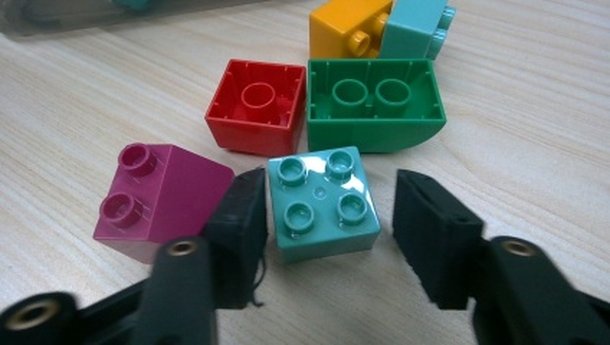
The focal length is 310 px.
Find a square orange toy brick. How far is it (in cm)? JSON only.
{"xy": [346, 20], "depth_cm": 12.4}
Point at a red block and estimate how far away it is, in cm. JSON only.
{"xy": [256, 107], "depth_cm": 11.5}
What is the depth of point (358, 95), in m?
0.120
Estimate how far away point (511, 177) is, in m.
0.123
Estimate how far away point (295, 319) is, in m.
0.100
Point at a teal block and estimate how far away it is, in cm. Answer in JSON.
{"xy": [324, 214], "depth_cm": 9.7}
